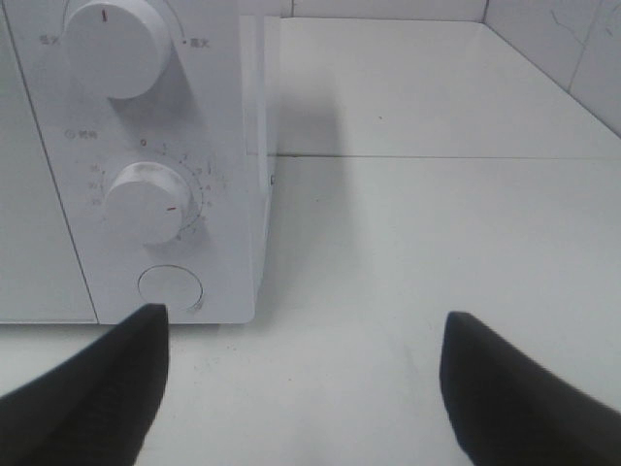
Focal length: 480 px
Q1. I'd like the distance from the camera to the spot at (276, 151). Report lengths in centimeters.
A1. 49.3 centimeters

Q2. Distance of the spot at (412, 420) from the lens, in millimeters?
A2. 259 millimeters

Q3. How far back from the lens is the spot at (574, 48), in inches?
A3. 24.5 inches

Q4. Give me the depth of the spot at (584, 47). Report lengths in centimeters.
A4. 60.4 centimeters

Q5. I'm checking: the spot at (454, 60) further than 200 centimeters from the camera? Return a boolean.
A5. false

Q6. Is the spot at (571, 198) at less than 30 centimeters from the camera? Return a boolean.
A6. false

